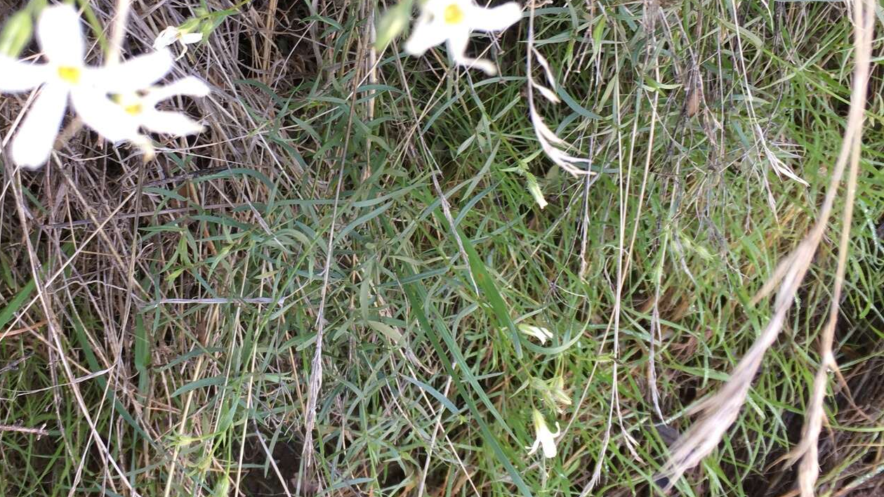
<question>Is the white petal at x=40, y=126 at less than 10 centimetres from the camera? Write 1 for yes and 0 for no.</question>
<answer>0</answer>
